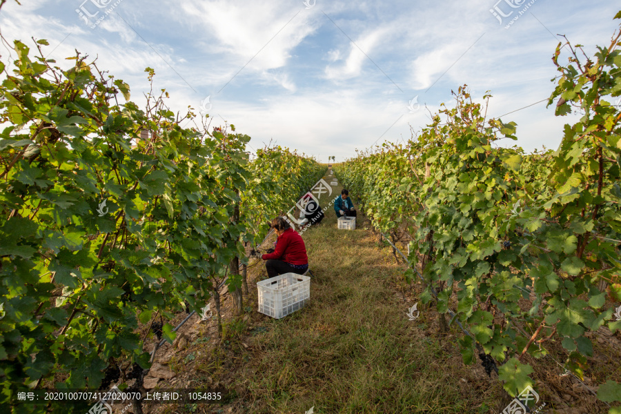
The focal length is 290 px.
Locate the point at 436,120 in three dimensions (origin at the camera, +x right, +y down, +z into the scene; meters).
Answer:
(1.46, -1.00, 3.33)

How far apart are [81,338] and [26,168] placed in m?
0.86

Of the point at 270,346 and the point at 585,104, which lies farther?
the point at 270,346

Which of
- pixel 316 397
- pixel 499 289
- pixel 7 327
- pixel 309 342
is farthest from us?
pixel 309 342

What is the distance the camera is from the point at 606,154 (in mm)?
1375

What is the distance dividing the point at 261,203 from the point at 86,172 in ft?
11.6

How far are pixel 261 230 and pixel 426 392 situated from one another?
118 inches

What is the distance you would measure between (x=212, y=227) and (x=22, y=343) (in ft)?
4.95

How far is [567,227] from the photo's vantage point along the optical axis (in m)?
1.63

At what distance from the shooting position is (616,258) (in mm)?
1513

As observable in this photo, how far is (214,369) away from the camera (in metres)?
2.75

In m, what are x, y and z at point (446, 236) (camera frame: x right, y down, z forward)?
(1.21, 0.26, 2.56)

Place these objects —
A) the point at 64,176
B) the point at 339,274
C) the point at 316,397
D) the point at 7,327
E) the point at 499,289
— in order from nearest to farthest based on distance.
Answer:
the point at 7,327
the point at 64,176
the point at 499,289
the point at 316,397
the point at 339,274

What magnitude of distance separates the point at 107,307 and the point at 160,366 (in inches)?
73.1

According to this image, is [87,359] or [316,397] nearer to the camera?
[87,359]

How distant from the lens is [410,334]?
325cm

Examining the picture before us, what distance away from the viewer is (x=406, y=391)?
2379mm

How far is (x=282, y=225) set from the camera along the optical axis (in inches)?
169

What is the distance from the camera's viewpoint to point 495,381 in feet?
8.28

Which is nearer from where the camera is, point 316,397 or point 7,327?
point 7,327

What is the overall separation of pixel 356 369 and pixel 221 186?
2236 millimetres

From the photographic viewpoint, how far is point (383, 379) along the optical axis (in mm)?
2498

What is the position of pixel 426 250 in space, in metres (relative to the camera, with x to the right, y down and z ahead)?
(1.30, 0.48, 3.21)
